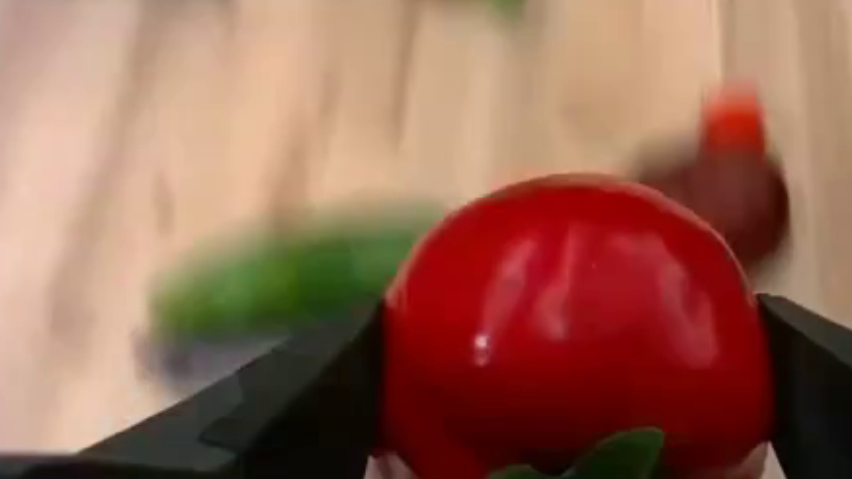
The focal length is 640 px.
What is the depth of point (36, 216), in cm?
34.9
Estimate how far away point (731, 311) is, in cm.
8.7
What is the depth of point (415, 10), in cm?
38.4
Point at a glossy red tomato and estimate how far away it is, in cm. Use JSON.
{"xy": [573, 331], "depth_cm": 7.9}
